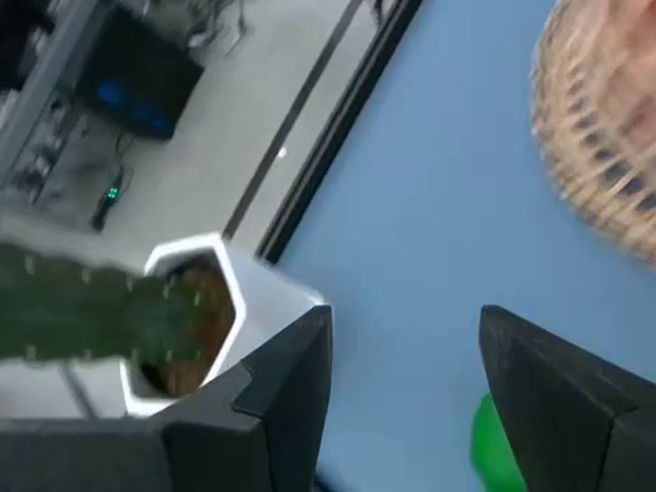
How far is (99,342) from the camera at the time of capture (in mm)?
257

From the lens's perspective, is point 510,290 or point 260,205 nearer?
point 510,290

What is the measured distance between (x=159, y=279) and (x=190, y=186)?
1.944 metres

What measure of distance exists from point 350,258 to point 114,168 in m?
2.525

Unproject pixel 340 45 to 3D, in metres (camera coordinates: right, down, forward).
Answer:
(0.057, -0.824, 1.823)

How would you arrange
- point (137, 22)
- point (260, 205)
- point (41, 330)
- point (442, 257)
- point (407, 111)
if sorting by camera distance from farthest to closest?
point (137, 22)
point (260, 205)
point (407, 111)
point (442, 257)
point (41, 330)

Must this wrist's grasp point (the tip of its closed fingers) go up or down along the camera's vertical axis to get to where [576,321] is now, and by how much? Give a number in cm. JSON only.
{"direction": "down", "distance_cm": 3.5}

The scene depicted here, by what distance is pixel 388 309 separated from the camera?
1.304ft

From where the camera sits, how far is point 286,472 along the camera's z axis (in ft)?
0.226

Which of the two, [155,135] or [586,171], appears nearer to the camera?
[586,171]

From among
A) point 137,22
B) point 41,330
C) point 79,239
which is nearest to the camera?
point 41,330

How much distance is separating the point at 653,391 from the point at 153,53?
8.233 ft

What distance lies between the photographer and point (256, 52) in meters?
2.161

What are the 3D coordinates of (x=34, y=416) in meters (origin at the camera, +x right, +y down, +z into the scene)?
(-1.430, 0.835, 2.263)

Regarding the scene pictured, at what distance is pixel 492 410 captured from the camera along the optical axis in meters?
0.271

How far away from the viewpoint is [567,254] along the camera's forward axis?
0.322m

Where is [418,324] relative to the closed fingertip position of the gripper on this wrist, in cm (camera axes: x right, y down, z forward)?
(6.0, 4.8, 26.8)

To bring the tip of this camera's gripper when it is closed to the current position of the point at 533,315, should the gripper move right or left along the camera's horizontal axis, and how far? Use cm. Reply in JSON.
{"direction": "right", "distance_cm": 13.8}

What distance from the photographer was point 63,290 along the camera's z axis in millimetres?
240

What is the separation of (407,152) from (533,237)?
6.01 inches

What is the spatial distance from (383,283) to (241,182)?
5.271 ft

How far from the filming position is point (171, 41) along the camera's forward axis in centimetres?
225.6

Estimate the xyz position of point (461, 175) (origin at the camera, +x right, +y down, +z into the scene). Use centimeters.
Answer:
(12.1, -6.4, 39.2)

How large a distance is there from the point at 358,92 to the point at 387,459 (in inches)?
14.30

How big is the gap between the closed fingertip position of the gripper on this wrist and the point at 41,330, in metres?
0.204

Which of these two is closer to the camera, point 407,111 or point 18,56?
point 407,111

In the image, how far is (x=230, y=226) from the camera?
188.3 centimetres
